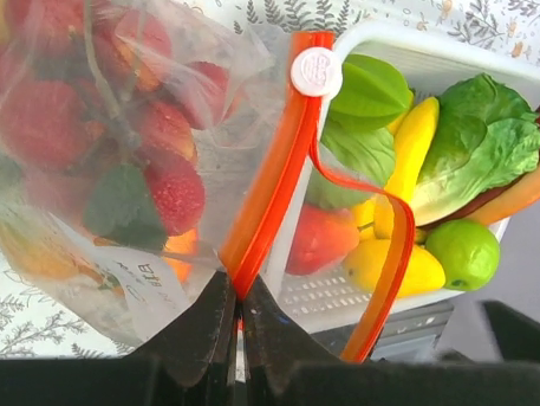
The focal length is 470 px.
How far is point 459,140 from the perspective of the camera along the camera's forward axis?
1.454ft

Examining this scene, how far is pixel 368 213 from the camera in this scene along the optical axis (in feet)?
1.531

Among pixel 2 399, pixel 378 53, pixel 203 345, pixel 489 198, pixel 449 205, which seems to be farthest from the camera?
pixel 489 198

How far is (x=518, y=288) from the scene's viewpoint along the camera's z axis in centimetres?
74.6

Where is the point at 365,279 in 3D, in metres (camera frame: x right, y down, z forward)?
(0.093, 0.075, 0.457)

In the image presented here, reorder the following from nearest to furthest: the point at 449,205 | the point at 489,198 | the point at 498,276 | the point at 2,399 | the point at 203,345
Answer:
the point at 2,399, the point at 203,345, the point at 449,205, the point at 489,198, the point at 498,276

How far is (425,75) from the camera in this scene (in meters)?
0.465

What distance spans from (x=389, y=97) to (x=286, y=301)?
19.8 cm

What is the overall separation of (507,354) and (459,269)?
0.208 meters

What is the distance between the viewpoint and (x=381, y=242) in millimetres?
471

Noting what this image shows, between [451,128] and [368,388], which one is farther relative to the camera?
[451,128]

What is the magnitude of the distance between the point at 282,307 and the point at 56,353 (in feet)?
0.683

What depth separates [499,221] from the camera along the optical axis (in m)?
0.553

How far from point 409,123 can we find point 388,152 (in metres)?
0.093

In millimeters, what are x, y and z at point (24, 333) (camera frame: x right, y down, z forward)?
(-207, 109, 373)

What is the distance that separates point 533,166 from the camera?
49.5 centimetres

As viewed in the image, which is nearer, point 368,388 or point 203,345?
point 368,388

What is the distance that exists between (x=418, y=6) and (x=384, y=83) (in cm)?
19.9

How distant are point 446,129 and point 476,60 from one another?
7.2cm

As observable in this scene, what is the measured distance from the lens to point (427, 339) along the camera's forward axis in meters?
0.829

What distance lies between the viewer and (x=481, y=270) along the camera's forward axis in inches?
19.77

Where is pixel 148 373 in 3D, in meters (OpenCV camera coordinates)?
(-0.009, 0.012, 0.032)

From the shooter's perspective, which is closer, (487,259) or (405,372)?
(405,372)
